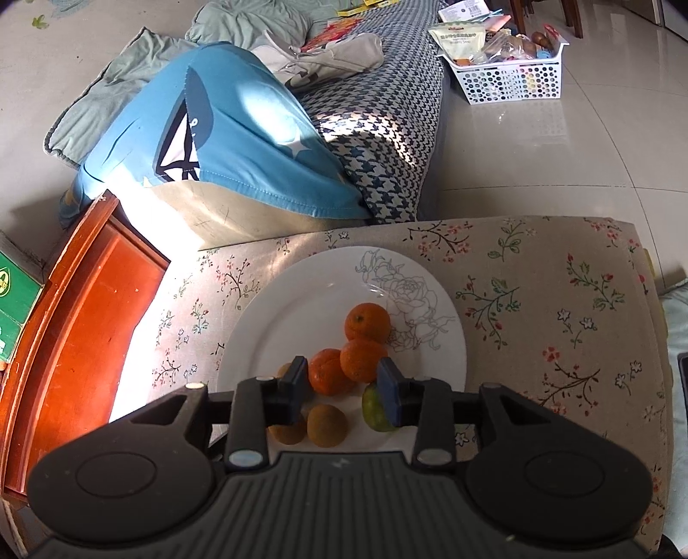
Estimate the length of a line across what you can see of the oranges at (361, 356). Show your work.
True size ≈ 2.7 cm
Edge pixels: (350, 379), (370, 340)
Apparent size = √((370 − 350)² + (379 − 340)²) = 44 px
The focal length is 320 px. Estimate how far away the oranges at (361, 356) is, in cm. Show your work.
Depth = focal length × true size / apparent size = 320 × 2.7 / 44 = 19.6 cm
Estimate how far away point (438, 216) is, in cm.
72.4
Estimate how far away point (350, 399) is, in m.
0.210
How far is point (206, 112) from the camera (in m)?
0.216
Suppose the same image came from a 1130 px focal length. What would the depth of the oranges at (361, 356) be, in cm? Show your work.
Depth = focal length × true size / apparent size = 1130 × 2.7 / 44 = 69.3 cm
